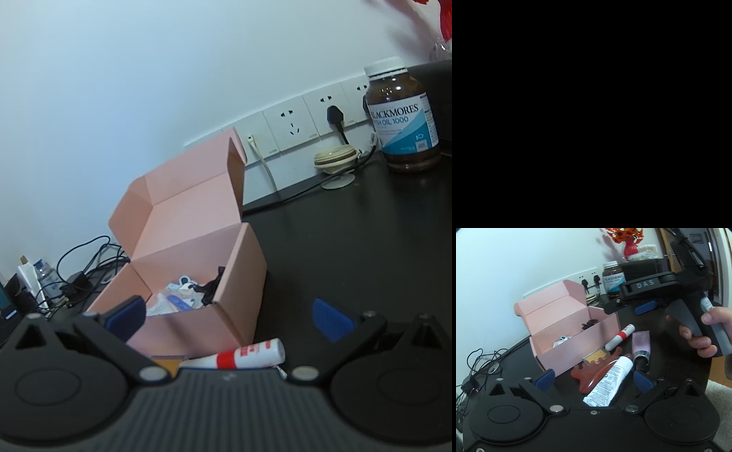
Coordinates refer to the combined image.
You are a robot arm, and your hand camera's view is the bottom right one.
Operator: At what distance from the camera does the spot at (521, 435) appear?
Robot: 36 millimeters
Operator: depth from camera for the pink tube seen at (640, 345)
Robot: 208 millimeters
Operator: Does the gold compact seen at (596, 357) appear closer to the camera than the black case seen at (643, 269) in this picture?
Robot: yes
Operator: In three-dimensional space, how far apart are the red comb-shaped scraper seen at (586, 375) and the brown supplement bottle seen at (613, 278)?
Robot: 441 millimeters
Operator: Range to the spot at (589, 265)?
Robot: 602 millimeters
